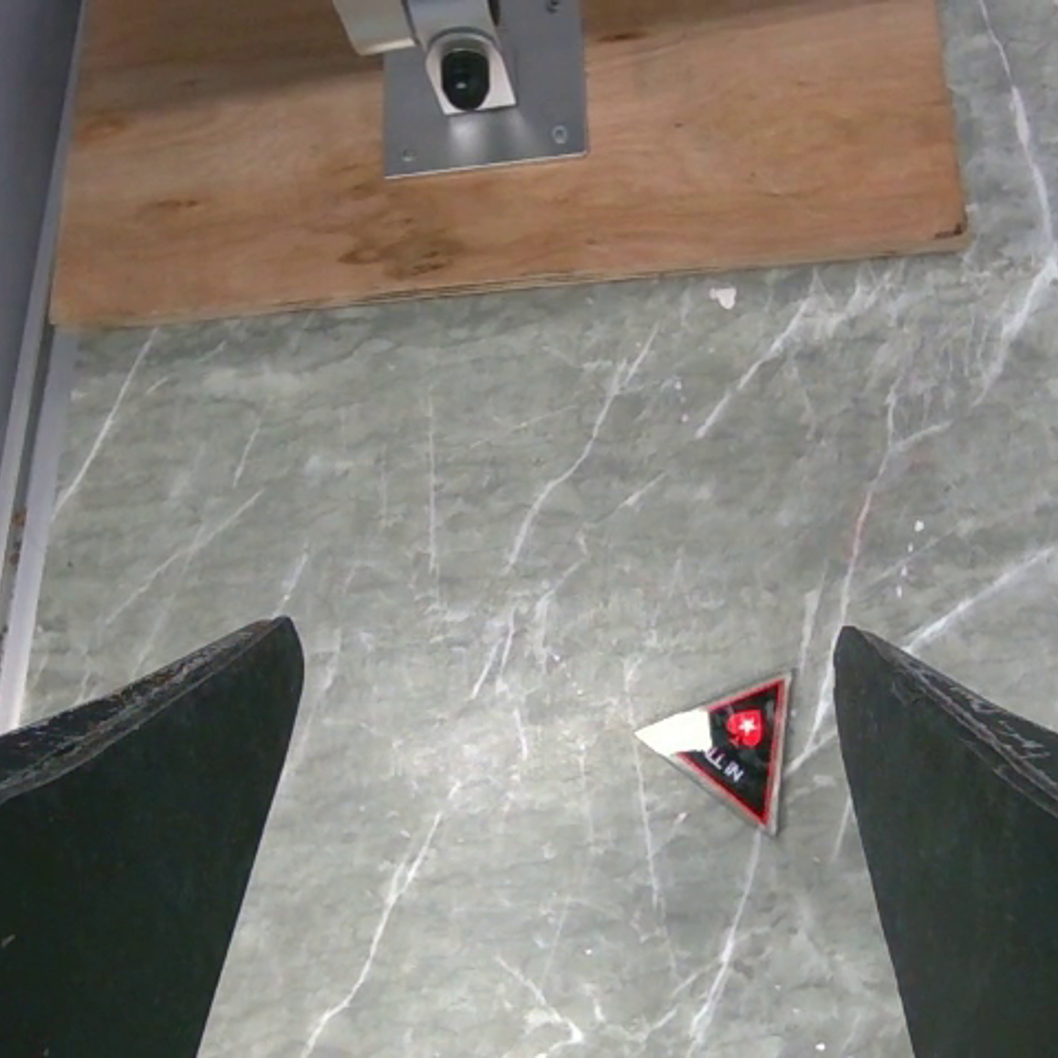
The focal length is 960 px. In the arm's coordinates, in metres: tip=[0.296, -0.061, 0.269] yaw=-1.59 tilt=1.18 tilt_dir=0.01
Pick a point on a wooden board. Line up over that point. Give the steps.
Wooden board: pixel (770, 159)
Spot straight below the gripper: (642, 755)
Offset right in the image ~ 0.062 m
Offset up in the image ~ 0.268 m
Image right, in the arm's axes = (cos(yaw), sin(yaw)) = (cos(-1.59), sin(-1.59)) = (-0.019, -1.000)
Image up, in the arm's axes = (-sin(yaw), cos(yaw)) = (1.000, -0.019)
Move = offset right * image right + offset up * image up = 0.062 * (-0.019, -1.000) + 0.268 * (1.000, -0.019) = (0.267, -0.067) m
New position = tip + move = (0.296, -0.061) + (0.267, -0.067) = (0.563, -0.128) m
Distance to move = sqrt(0.267**2 + (-0.067)**2) = 0.275 m
Lined up before the move (within 0.02 m)? 0.275 >= 0.02, so no
